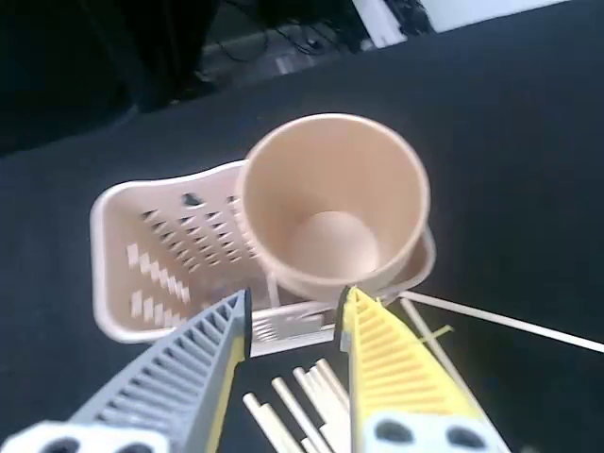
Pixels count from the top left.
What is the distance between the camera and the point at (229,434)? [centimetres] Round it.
about 31 centimetres
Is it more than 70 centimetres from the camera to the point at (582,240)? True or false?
false
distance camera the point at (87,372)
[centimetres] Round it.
about 33 centimetres
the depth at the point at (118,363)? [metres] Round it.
about 0.33 metres
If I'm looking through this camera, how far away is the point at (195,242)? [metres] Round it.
about 0.28 metres
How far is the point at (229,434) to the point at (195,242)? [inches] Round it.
about 6 inches
